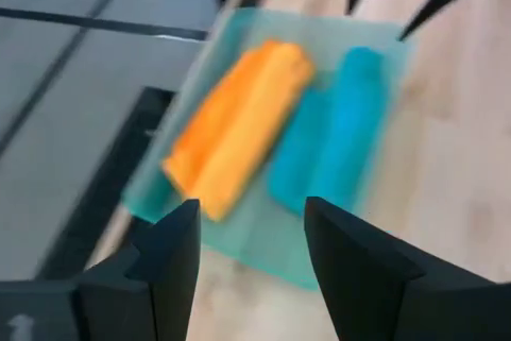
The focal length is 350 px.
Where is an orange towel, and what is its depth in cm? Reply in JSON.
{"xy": [237, 129], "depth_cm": 32.5}
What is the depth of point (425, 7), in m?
0.258
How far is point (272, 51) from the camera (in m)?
0.357
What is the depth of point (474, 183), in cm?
29.5
